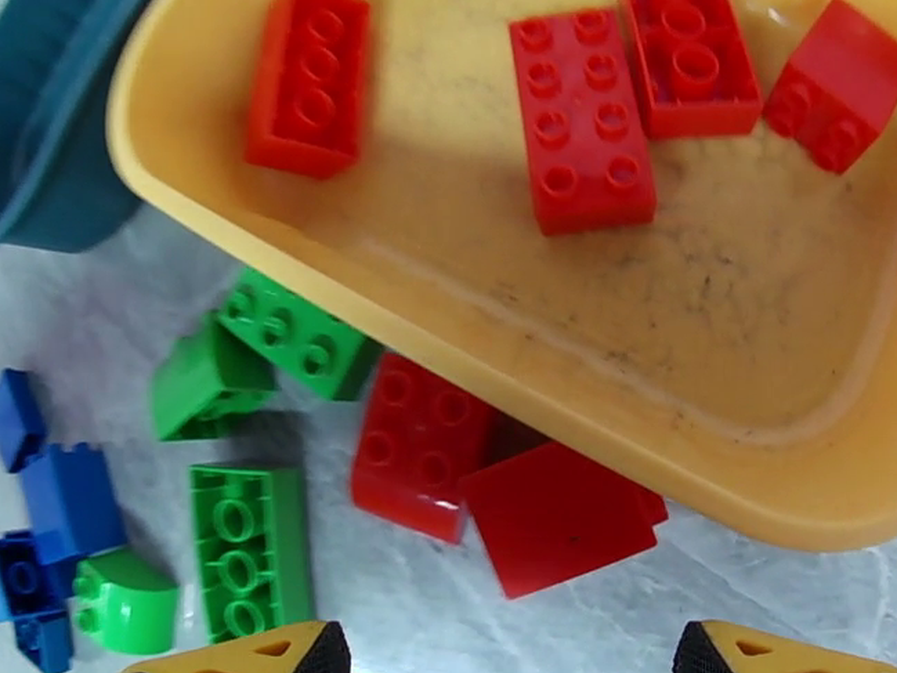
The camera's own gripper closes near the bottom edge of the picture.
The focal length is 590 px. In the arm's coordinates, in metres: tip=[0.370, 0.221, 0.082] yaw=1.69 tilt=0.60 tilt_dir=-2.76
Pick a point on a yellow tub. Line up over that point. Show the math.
Yellow tub: pixel (796, 354)
Where the gripper would land: (546, 592)
Gap right in the image ≈ 0.068 m
Gap up in the image ≈ 0.057 m
Image right, in the arm's axes = (cos(yaw), sin(yaw)) = (cos(1.69), sin(1.69)) = (-0.119, 0.993)
Image up, in the arm's axes = (-sin(yaw), cos(yaw)) = (-0.993, -0.119)
Move = gap right × image right + gap up × image up = 0.068 × (-0.119, 0.993) + 0.057 × (-0.993, -0.119) = (-0.065, 0.061) m
New position = tip + move = (0.370, 0.221) + (-0.065, 0.061) = (0.305, 0.282) m
Distance to move = √((-0.065)² + 0.061²) = 0.089 m
Lined up already (within 0.02 m)? 0.089 ≥ 0.02, so no
